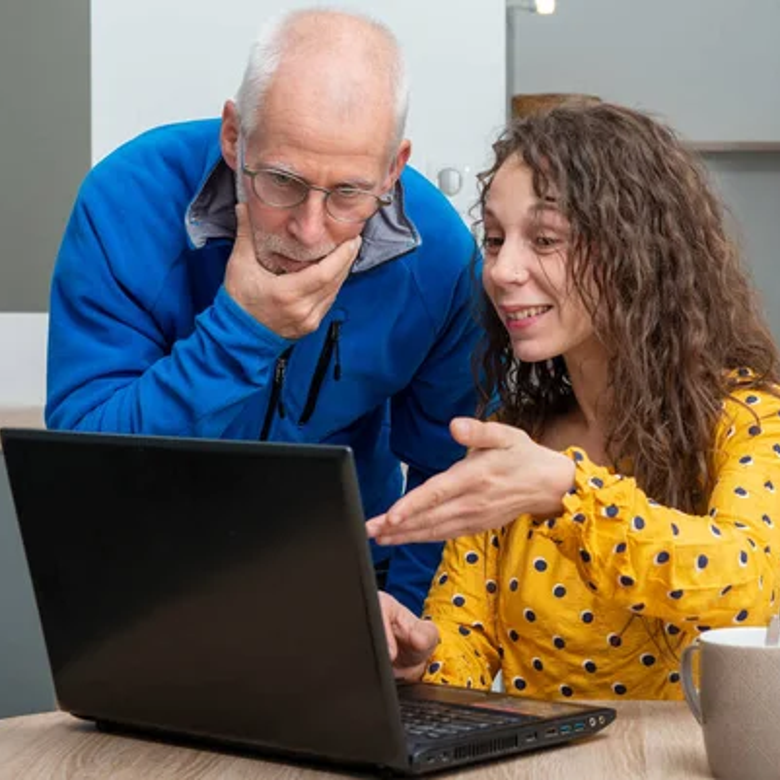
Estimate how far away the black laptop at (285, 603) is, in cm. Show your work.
Endpoints: (41, 630), (613, 711)
Actual size ~ 36.8 cm
Size in the image = sqrt((613 - 41)**2 + (711 - 630)**2) = 578 px
Focal length ~ 1580 px
Depth = focal length * actual size / size in the image = 1580 * 36.8 / 578 = 100.6 cm
